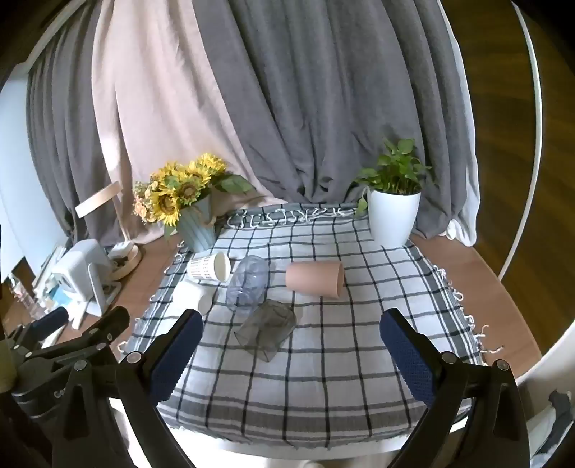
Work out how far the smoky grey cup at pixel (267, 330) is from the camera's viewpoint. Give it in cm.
38.4 centimetres from the camera.
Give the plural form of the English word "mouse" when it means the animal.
The plural of "mouse" is "mice".
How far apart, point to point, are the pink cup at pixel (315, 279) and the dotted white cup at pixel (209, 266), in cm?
23.8 centimetres or so.
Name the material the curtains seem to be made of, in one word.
Fabric
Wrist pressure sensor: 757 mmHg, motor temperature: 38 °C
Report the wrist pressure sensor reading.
757 mmHg
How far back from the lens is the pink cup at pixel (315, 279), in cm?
Somewhere near 40.9 centimetres.
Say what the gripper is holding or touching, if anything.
The gripper is not holding or touching anything.
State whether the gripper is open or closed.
The gripper is open.
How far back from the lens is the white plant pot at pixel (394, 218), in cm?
Depth: 48.1 centimetres.
